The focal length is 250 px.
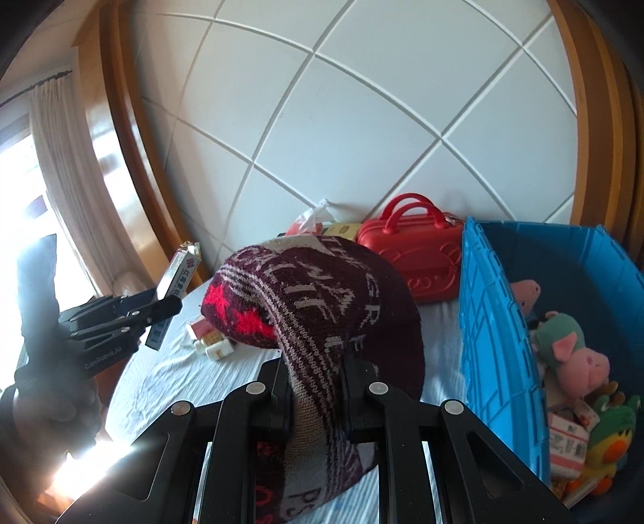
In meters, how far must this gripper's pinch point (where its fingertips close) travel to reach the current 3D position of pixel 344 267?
0.044

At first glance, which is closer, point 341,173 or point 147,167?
point 341,173

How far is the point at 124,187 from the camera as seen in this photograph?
0.834m

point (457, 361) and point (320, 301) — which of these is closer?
point (320, 301)

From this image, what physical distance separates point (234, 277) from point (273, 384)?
67 mm

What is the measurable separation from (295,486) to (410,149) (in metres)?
0.711

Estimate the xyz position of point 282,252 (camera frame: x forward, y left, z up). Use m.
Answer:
(0.130, 0.018, 0.012)

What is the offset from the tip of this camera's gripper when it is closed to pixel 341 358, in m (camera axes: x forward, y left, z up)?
(-0.034, -0.008, 0.003)

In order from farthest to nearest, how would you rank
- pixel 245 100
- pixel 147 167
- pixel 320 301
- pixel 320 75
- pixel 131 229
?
pixel 131 229 > pixel 147 167 > pixel 245 100 > pixel 320 75 > pixel 320 301

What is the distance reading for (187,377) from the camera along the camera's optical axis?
0.629 metres

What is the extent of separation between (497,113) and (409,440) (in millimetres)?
738

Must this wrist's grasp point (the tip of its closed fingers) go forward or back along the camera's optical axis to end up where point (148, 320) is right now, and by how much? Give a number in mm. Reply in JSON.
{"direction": "forward", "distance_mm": 40}

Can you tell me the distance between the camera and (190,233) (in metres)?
1.083

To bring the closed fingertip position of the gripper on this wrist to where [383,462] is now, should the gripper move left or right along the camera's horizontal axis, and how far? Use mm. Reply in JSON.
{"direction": "right", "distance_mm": 16}

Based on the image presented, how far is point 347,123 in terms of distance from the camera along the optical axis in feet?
1.942

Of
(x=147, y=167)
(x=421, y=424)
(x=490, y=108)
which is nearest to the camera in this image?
(x=421, y=424)

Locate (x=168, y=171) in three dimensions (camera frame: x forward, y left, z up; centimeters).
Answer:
(89.6, 66.4, 46.5)

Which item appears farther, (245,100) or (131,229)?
(131,229)

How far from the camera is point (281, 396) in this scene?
7.8cm

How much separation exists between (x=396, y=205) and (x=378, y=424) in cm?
66.0

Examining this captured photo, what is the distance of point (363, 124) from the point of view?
57.9 centimetres

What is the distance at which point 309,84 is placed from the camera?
0.547 meters

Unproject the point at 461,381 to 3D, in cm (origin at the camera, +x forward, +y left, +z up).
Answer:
(45.0, -32.1, -23.6)

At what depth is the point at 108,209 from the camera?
1.288 metres

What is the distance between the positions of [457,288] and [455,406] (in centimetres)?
63.7

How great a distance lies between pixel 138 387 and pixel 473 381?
924 mm

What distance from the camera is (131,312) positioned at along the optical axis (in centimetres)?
16.1
